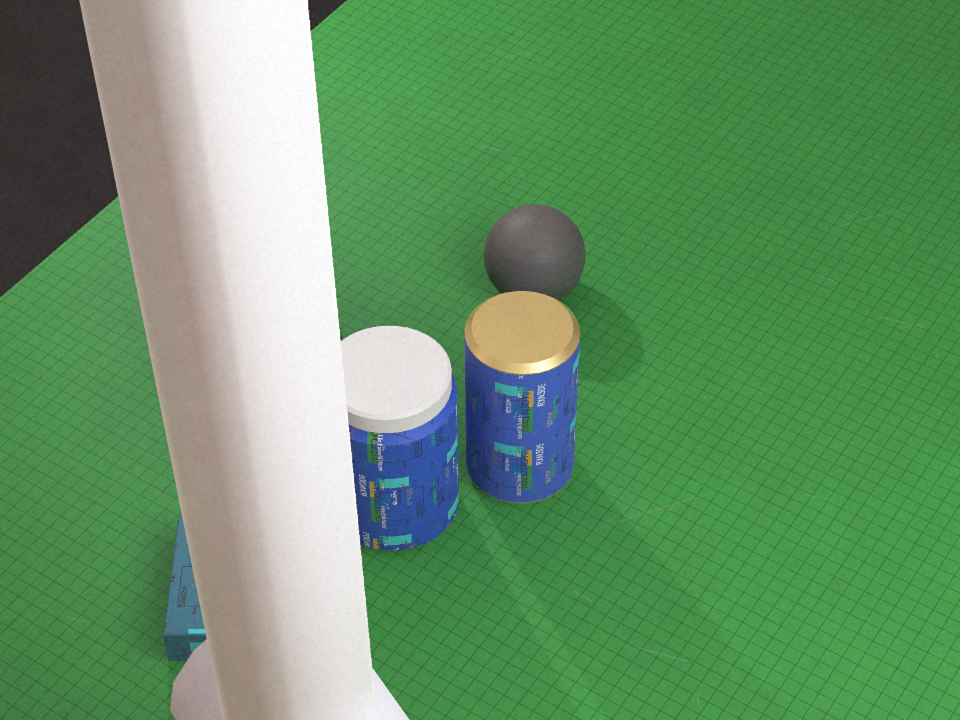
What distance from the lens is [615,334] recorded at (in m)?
1.308

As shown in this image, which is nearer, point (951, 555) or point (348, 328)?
point (951, 555)

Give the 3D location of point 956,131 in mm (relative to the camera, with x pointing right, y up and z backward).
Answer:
(344, 165, -1447)

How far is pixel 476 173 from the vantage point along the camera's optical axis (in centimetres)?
141.7

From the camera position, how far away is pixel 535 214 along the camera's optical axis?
4.229ft

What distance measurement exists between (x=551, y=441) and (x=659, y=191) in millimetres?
297

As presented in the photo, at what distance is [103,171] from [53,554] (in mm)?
1487

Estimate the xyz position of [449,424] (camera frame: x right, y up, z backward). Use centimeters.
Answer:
(-1.7, -3.6, -112.9)

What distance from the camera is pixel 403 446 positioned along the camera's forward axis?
1113 mm

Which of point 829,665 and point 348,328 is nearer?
point 829,665

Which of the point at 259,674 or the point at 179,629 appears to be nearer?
the point at 259,674

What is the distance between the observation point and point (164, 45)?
581 millimetres

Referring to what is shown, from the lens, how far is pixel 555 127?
1.452 m

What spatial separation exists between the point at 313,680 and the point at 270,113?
0.973 feet

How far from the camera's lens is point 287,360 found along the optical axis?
0.686 meters

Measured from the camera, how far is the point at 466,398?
3.857 ft

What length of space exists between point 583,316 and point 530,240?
0.072 metres
